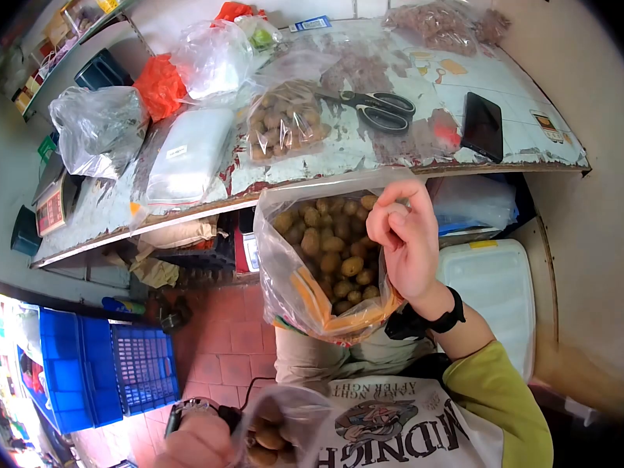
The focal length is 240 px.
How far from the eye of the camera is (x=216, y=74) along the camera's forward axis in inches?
15.22

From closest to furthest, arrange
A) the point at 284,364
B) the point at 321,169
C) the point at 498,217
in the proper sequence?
the point at 321,169, the point at 284,364, the point at 498,217

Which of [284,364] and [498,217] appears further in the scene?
[498,217]

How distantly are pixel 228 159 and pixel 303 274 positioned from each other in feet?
0.715

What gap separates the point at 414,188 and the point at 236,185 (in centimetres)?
24.1

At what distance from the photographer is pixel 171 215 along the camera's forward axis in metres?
0.329

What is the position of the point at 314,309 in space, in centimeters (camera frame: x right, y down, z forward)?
(0.3, 8.1, 24.9)

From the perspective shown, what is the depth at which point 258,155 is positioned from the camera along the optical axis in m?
0.302

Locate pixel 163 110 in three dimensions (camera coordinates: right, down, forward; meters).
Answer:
(-0.348, -0.297, 0.431)

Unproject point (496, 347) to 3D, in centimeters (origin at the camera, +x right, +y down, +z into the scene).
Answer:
(26.4, 15.8, 23.6)

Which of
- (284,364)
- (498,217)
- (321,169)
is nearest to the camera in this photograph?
(321,169)

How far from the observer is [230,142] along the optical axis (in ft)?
1.166

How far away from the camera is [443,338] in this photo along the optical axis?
0.959 feet

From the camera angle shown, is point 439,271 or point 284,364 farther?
point 439,271

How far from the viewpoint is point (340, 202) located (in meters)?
0.342

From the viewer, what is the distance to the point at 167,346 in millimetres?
922

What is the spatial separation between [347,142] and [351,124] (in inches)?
1.52

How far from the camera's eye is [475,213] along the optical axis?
59.2 cm

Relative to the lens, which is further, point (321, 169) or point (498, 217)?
point (498, 217)

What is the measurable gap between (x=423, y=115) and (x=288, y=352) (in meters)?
0.506

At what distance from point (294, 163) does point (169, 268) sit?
1003 mm

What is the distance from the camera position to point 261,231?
0.848 feet

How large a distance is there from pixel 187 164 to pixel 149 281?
0.969m
